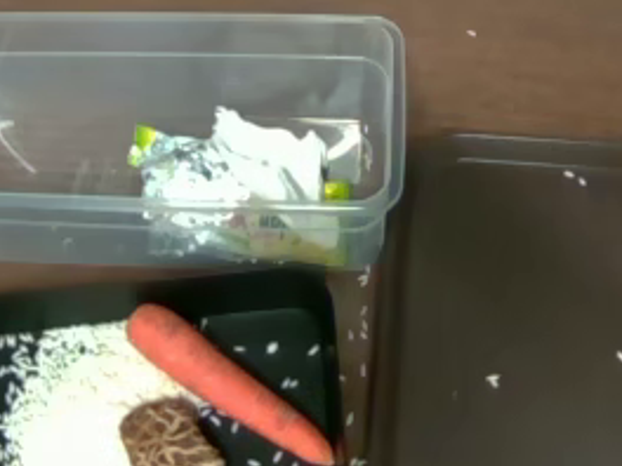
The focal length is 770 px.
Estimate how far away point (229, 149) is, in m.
0.481
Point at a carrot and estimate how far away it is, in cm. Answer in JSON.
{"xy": [166, 337], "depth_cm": 42.3}
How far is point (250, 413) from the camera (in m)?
0.407
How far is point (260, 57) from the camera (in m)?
0.484
